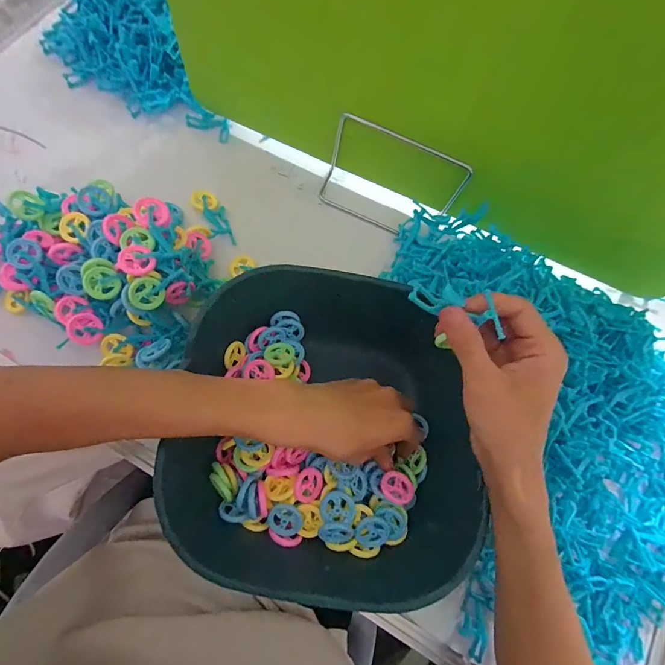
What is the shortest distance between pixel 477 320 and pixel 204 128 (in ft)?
1.378

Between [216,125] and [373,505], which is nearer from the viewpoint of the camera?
[373,505]

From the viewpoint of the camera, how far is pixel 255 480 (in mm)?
306

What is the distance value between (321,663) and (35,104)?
0.688 meters

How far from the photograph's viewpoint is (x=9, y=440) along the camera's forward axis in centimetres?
22.2

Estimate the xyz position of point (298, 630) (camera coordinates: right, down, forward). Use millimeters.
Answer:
(-33, 287, 334)

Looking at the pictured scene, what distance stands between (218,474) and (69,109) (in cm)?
48.1

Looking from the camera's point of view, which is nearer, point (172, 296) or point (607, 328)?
point (172, 296)

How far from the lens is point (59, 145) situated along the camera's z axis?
17.24 inches

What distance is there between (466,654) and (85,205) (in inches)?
21.69

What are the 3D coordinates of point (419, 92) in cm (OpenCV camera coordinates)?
(10.1, -28.3, 45.1)

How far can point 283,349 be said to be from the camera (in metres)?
0.355

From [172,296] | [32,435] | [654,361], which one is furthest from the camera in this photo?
[654,361]

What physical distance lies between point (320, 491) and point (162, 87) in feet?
1.632

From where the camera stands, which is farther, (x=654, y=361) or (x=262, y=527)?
(x=654, y=361)

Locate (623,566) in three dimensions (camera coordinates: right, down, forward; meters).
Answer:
(0.275, 0.223, 0.349)

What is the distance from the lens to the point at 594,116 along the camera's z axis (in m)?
0.414

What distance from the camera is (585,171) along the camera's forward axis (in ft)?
1.409

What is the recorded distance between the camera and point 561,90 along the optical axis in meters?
0.422

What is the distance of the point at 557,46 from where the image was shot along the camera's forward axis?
1.348ft

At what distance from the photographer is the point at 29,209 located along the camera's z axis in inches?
13.76

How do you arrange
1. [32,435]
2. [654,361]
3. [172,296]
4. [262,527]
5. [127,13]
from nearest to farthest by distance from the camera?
[32,435], [262,527], [172,296], [654,361], [127,13]

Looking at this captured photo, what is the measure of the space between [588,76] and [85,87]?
57.5cm
